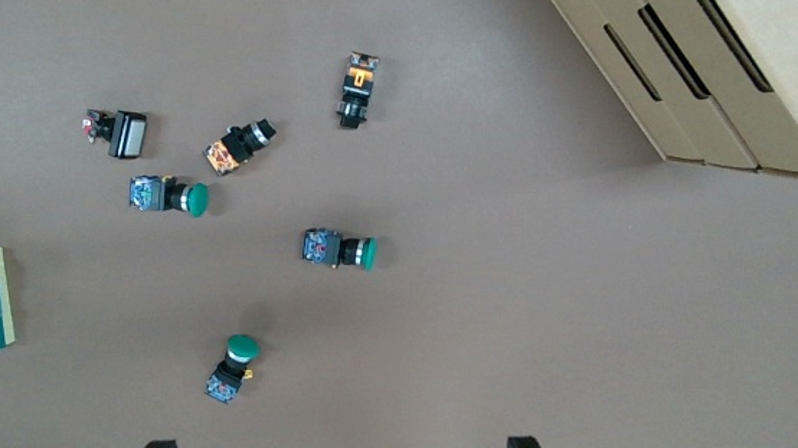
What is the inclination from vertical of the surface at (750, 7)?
around 89°
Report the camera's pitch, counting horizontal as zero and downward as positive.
around 80°
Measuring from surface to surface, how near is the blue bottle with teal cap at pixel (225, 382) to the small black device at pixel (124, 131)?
around 0.228 metres
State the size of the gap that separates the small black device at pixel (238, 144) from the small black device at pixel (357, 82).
around 0.069 metres
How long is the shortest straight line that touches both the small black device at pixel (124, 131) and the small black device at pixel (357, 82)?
around 0.208 metres
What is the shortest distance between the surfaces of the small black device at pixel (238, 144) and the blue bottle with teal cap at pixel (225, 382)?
around 0.187 metres
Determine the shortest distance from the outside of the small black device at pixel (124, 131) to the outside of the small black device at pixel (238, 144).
around 0.069 metres
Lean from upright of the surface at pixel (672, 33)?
around 1°
